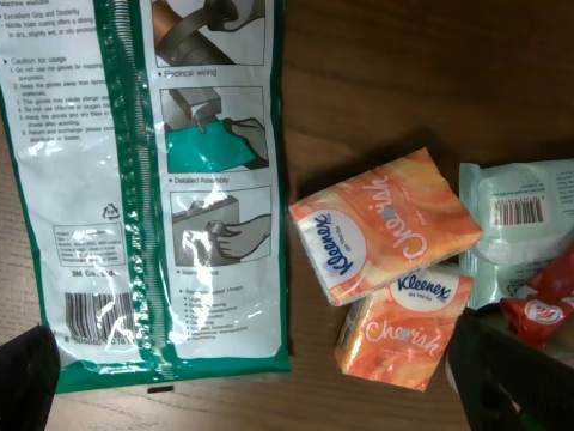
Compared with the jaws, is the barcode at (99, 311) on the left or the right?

Left, that's it.

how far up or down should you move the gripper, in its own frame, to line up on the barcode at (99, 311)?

Go 6.2 cm down.

